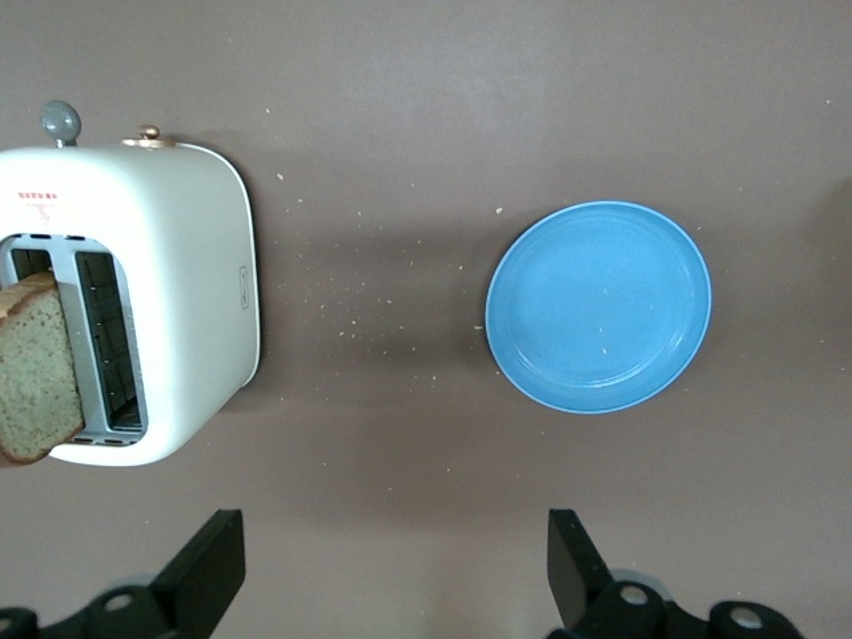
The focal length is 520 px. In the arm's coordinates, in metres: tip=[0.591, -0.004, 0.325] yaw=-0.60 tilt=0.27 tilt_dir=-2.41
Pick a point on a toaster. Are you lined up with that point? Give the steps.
Toaster: pixel (137, 222)
Where the gripper would land: (442, 266)
Error right in the picture ~ -0.179 m
Error up in the picture ~ 0.069 m
Picture right, in the arm's axes = (cos(yaw), sin(yaw)) = (cos(-0.60), sin(-0.60)) = (0.825, -0.565)
Picture up, in the arm's axes = (-sin(yaw), cos(yaw)) = (0.565, 0.825)
Move = error right * picture right + error up * picture up = -0.179 * (0.825, -0.565) + 0.069 * (0.565, 0.825) = (-0.109, 0.158) m
Target = tip + move = (0.591, -0.004) + (-0.109, 0.158) = (0.482, 0.154) m
Distance to move = sqrt((-0.109)**2 + 0.158**2) = 0.192 m
Lined up (within 0.02 m)? 0.192 >= 0.02, so no
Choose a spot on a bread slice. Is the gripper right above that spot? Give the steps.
Bread slice: pixel (40, 398)
Where the gripper would land: (442, 266)
Error right in the picture ~ -0.245 m
Error up in the picture ~ -0.035 m
Picture right, in the arm's axes = (cos(yaw), sin(yaw)) = (cos(-0.60), sin(-0.60)) = (0.825, -0.565)
Picture up, in the arm's axes = (-sin(yaw), cos(yaw)) = (0.565, 0.825)
Move = error right * picture right + error up * picture up = -0.245 * (0.825, -0.565) + (-0.035) * (0.565, 0.825) = (-0.222, 0.110) m
Target = tip + move = (0.591, -0.004) + (-0.222, 0.110) = (0.369, 0.106) m
Distance to move = sqrt((-0.222)**2 + 0.110**2) = 0.248 m
Lined up (within 0.02 m)? 0.248 >= 0.02, so no
